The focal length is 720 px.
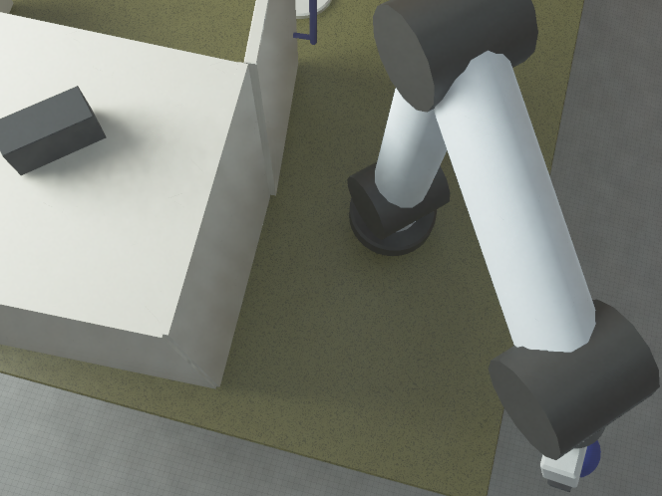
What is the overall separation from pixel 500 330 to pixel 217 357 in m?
0.416

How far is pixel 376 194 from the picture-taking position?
96.5 cm

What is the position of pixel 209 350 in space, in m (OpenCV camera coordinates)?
(-0.149, 0.126, 0.900)

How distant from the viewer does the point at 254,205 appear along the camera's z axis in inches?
39.46

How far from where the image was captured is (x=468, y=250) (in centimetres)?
110.3

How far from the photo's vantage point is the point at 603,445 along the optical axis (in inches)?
64.31

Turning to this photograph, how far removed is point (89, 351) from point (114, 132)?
0.300 m

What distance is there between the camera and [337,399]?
3.377 ft

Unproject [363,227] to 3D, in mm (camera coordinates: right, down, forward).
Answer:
(49, -31, 1075)

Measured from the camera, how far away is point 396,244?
3.503 feet

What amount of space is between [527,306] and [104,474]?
1.274 m

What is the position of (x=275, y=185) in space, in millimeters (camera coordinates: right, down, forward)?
(-84, -95, 1100)

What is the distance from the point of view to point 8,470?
1.603 meters

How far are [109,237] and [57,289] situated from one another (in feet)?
0.220

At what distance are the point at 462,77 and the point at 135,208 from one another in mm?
341

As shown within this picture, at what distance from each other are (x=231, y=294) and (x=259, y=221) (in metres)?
0.148

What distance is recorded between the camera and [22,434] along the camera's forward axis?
1.627 m

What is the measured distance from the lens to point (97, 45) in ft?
2.551
